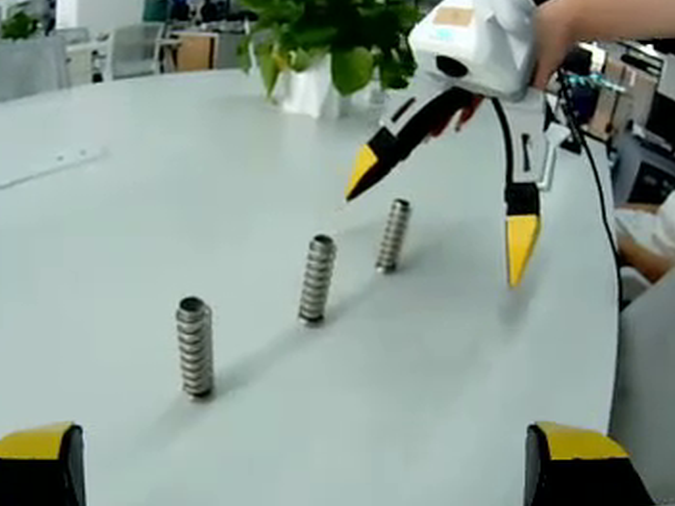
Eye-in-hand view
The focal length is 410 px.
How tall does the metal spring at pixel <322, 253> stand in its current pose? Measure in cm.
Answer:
about 5.5 centimetres
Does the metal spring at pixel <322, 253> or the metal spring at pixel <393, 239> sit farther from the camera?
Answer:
the metal spring at pixel <393, 239>
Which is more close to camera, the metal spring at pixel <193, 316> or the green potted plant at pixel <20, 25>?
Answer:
the metal spring
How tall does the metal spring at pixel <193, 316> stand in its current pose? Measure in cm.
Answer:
about 5.8 centimetres
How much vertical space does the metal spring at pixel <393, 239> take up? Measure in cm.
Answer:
about 5.5 centimetres
